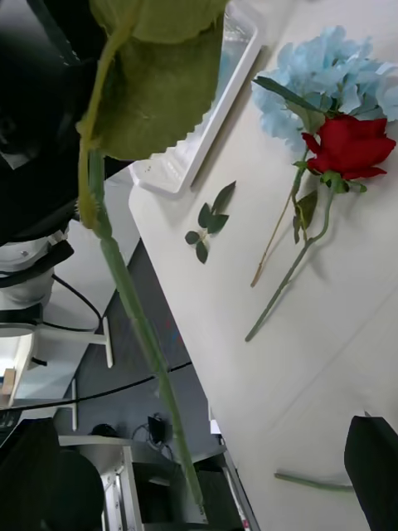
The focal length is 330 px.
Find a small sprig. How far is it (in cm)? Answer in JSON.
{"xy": [213, 220], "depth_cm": 60.7}
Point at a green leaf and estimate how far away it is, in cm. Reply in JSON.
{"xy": [223, 197], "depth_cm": 60.0}
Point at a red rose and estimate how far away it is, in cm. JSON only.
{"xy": [346, 146], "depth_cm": 32.0}
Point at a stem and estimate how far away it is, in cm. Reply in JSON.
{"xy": [310, 242], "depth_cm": 40.5}
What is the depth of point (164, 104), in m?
0.074
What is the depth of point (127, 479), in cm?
48.2
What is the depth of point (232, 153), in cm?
61.0
